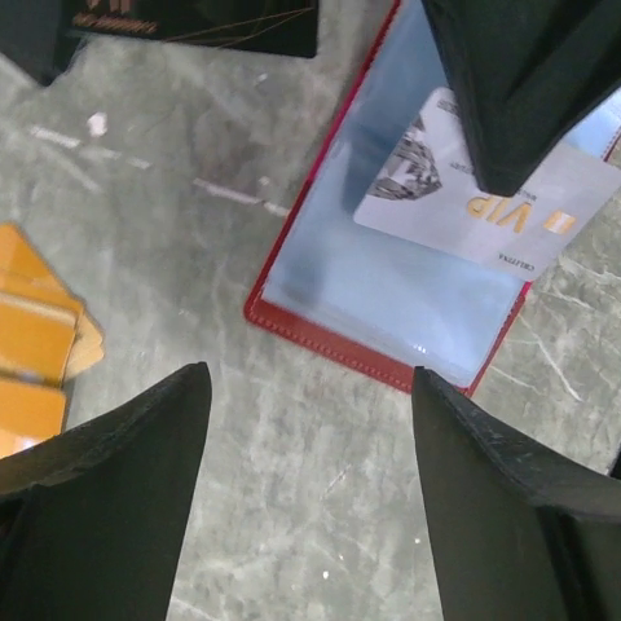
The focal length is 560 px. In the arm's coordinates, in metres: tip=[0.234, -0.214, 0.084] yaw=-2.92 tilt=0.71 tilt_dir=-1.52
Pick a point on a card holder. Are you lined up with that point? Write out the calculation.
Card holder: pixel (392, 307)
Going straight down, the gripper lands at: (289, 322)
Offset right in the image ≈ 0.041 m
Offset up in the image ≈ 0.006 m
Image right, in the arm's axes = (cos(yaw), sin(yaw)) = (cos(-2.92), sin(-2.92)) = (-0.976, -0.220)
Image up, in the arm's axes = (-sin(yaw), cos(yaw)) = (0.220, -0.976)
Move = offset right * image right + offset up * image up = 0.041 * (-0.976, -0.220) + 0.006 * (0.220, -0.976) = (-0.039, -0.015) m
New position = tip + move = (0.234, -0.214) + (-0.039, -0.015) = (0.195, -0.229) m
Length of the move = sqrt((-0.039)^2 + (-0.015)^2) = 0.042 m
Lined up (within 0.02 m)? 0.042 >= 0.02, so no
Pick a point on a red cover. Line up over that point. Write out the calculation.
Red cover: pixel (267, 316)
Going straight down, the gripper lands at: (289, 322)
Offset right in the image ≈ -0.010 m
Offset up in the image ≈ 0.002 m
Image right, in the arm's axes = (cos(yaw), sin(yaw)) = (cos(-2.92), sin(-2.92)) = (-0.976, -0.220)
Image up, in the arm's axes = (-sin(yaw), cos(yaw)) = (0.220, -0.976)
Move = offset right * image right + offset up * image up = -0.010 * (-0.976, -0.220) + 0.002 * (0.220, -0.976) = (0.010, 0.000) m
New position = tip + move = (0.234, -0.214) + (0.010, 0.000) = (0.244, -0.214) m
Length of the move = sqrt(0.010^2 + 0.000^2) = 0.010 m
Lined up before the move (within 0.02 m)? 0.010 < 0.02, so yes
